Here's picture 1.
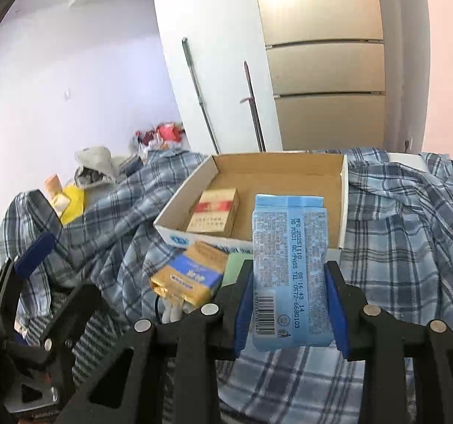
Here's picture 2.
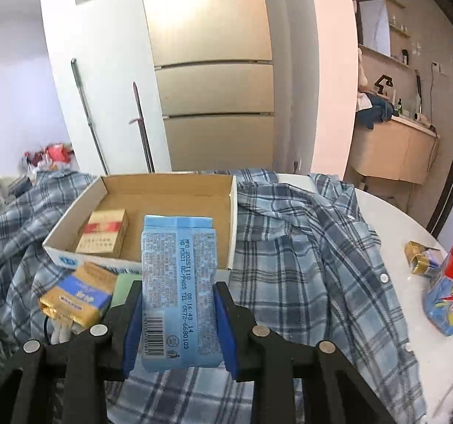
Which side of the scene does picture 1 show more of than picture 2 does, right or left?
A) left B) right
A
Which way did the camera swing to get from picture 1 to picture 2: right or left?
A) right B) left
A
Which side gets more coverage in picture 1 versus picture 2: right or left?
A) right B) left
B
